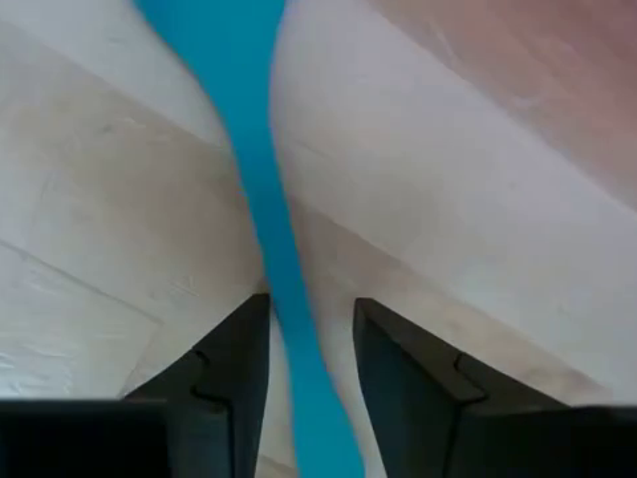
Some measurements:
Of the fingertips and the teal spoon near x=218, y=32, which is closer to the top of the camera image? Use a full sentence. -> The teal spoon near x=218, y=32 is closer to the top edge than the fingertips.
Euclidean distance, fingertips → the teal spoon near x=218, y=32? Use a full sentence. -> The teal spoon near x=218, y=32 sits 6.9 cm from the gripper's fingertips.
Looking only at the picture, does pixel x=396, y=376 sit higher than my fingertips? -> No.
